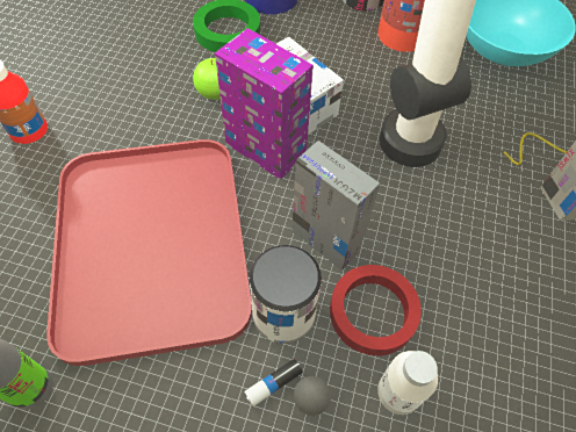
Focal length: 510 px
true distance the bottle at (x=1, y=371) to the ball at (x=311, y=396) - 29.5 centimetres
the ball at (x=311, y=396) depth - 53.3 centimetres
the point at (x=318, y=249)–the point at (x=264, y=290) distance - 15.8 centimetres
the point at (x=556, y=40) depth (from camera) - 84.2 centimetres
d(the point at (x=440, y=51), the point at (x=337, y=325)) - 33.7 centimetres
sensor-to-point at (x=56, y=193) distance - 70.3 centimetres
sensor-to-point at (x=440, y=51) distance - 59.0 centimetres
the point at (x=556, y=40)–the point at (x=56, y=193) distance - 81.5 centimetres
